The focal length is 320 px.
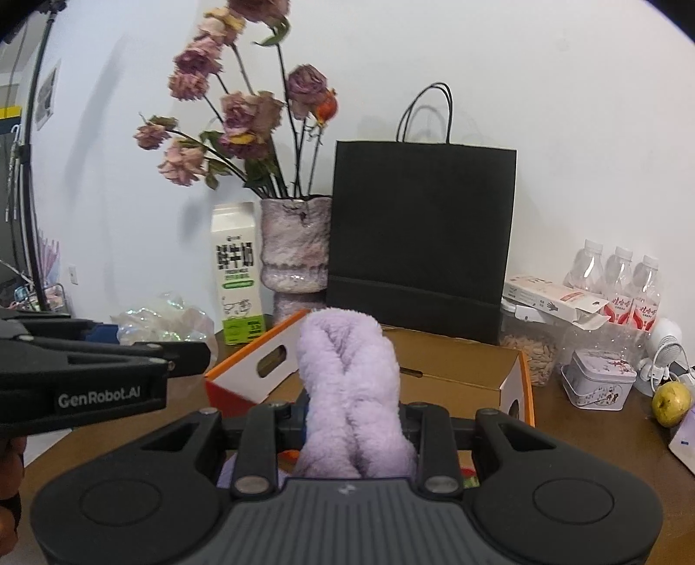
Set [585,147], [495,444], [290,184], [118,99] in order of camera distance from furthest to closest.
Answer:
1. [118,99]
2. [290,184]
3. [585,147]
4. [495,444]

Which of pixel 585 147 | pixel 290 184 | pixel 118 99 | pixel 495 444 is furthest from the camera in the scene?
pixel 118 99

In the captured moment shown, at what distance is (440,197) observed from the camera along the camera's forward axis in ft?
1.266

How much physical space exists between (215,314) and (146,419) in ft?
1.494

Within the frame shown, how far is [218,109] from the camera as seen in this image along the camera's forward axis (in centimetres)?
56.9

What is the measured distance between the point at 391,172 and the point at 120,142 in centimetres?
89.7

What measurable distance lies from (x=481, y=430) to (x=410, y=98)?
53.3 centimetres

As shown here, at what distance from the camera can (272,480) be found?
2.29 inches

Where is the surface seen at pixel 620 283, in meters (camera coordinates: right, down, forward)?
(0.447, -0.049, 0.389)

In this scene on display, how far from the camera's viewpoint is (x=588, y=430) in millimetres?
325

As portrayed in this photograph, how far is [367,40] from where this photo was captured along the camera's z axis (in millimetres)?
418

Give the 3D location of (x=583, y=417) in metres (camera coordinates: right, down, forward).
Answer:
(0.332, 0.148, 0.350)

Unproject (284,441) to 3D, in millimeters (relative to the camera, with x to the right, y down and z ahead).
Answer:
(-20, 40, 95)

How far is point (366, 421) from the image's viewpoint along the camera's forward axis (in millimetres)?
91

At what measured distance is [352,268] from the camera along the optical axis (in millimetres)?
471

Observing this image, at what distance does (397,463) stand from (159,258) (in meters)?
0.918

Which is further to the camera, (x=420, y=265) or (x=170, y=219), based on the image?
(x=170, y=219)

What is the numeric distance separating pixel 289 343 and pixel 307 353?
342mm

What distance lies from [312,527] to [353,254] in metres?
0.436

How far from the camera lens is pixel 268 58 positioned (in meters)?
0.487

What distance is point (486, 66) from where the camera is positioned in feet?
1.217

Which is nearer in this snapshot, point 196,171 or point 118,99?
point 196,171

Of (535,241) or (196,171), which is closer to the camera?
(196,171)
